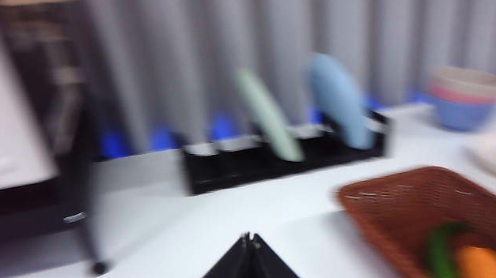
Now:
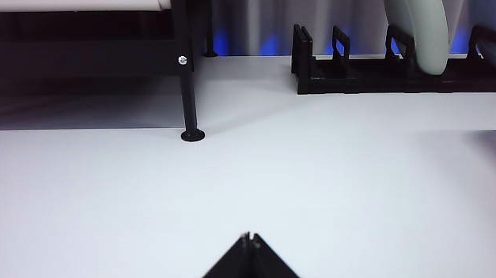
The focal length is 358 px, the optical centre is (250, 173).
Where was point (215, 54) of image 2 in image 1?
[107, 158]
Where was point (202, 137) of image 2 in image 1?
[106, 267]
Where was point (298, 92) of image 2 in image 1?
[190, 194]
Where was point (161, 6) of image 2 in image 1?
[47, 178]
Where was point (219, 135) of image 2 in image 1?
[125, 261]
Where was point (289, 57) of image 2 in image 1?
[177, 152]
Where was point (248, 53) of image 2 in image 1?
[139, 151]
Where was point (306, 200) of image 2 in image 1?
out of view
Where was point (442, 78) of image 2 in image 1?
[300, 162]
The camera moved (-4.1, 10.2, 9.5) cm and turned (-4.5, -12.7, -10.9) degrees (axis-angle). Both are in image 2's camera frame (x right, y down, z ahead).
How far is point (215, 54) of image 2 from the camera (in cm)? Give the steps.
Same point in image 1: (107, 158)
Lens distortion: small
With the camera's turn undone = (107, 158) rotated by (4.5, 12.7, 10.9) degrees = (199, 113)
Shift in y = 113 - 54 = 59 px
Pixels from centre = 113 - 173 = -60 px
Depth = (focal length * move down - pixels from centre * move ahead) / shift = (358 * 10.2 - (-60) * 9.5) / 59 = (3651.6 - (-570)) / 59 = 4221.6 / 59 = 71.6 cm
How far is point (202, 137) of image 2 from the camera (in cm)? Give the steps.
Same point in image 1: (106, 267)
Lens distortion: small
With the camera's turn undone = (106, 267) rotated by (4.5, 12.7, 10.9) degrees = (182, 213)
Shift in y = 213 - 137 = 76 px
Pixels from centre = 213 - 173 = 40 px
Depth = (focal length * move down - pixels from centre * move ahead) / shift = (358 * 10.2 - 40 * 9.5) / 76 = (3651.6 - 380) / 76 = 3271.6 / 76 = 43.0 cm
